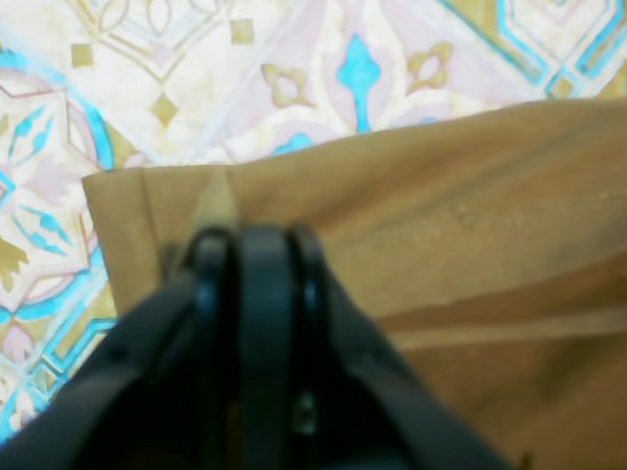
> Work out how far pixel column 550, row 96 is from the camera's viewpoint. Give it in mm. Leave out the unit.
191
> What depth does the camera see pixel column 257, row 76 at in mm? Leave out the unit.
192
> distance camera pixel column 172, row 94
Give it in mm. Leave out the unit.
192
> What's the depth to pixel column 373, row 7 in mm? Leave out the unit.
192
